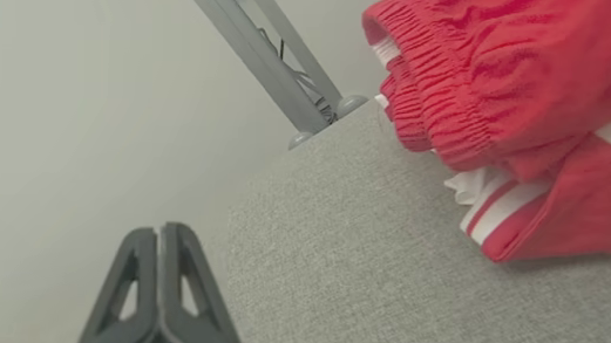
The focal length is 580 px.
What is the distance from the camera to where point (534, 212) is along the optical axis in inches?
9.04

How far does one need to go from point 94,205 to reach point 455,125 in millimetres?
650

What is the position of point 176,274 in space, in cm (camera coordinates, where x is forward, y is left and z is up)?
(8.9, 2.0, -1.6)

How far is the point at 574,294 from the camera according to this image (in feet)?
0.720

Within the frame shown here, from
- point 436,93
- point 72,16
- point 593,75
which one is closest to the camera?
point 593,75

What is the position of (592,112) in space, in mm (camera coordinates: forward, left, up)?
(199, -83, 17)

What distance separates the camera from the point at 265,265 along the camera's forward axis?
0.328m

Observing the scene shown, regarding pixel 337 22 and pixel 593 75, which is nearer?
pixel 593 75

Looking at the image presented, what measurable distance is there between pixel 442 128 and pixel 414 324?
80mm

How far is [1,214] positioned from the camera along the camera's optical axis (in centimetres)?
75.0

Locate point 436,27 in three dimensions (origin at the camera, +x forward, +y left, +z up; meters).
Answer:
(0.255, -0.050, 0.058)

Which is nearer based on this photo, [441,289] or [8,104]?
[441,289]

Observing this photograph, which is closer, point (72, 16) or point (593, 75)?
point (593, 75)

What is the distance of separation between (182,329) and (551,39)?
16.1 cm

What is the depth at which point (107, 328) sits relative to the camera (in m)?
0.076

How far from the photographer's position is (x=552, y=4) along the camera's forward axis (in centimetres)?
23.4

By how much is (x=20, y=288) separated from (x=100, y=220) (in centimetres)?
19.2

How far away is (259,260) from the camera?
1.106 feet

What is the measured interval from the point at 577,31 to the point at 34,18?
1.993 feet

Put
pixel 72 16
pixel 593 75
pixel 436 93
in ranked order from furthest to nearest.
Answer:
1. pixel 72 16
2. pixel 436 93
3. pixel 593 75

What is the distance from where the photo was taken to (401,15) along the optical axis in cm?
26.6

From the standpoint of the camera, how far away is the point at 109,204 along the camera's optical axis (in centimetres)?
76.4

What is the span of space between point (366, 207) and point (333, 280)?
0.049 metres
